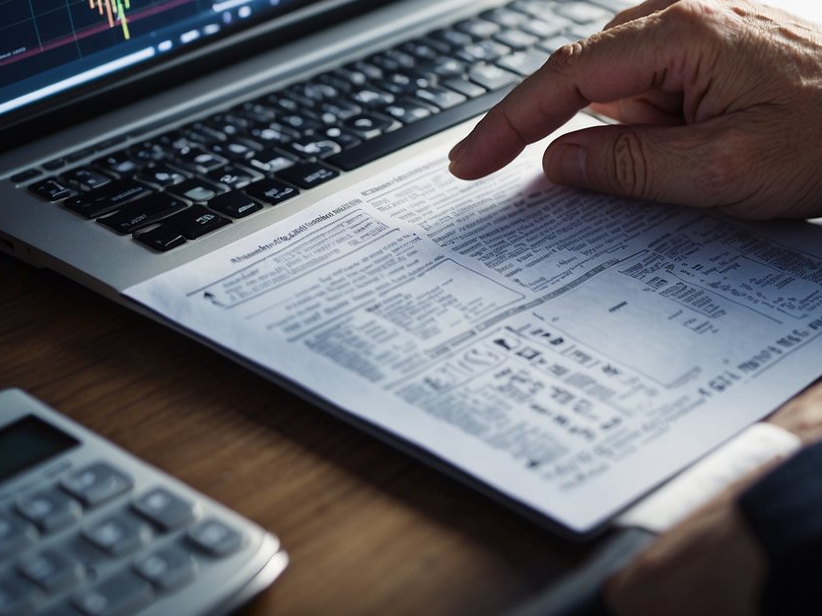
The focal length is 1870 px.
Farther one, the paper page @ (x=544, y=321) or the laptop keyboard?
A. the paper page
B. the laptop keyboard
B
